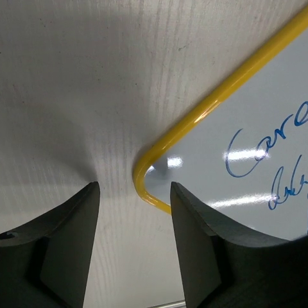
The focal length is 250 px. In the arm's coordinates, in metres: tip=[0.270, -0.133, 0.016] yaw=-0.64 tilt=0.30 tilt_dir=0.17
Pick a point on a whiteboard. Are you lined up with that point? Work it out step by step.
Whiteboard: pixel (264, 128)
Going straight down, the gripper lands at: (125, 182)
Offset right in the picture ~ 0.086 m
Offset up in the picture ~ 0.032 m
Picture right, in the arm's axes = (cos(yaw), sin(yaw)) = (cos(-0.64), sin(-0.64)) = (0.802, -0.597)
Picture up, in the arm's axes = (-sin(yaw), cos(yaw)) = (0.597, 0.802)
Move = offset right * picture right + offset up * picture up = 0.086 * (0.802, -0.597) + 0.032 * (0.597, 0.802) = (0.088, -0.026) m
Target = tip + move = (0.270, -0.133) + (0.088, -0.026) = (0.358, -0.159) m
Distance to move = sqrt(0.088**2 + (-0.026)**2) = 0.092 m
Lined up (within 0.02 m)? 0.092 >= 0.02, so no
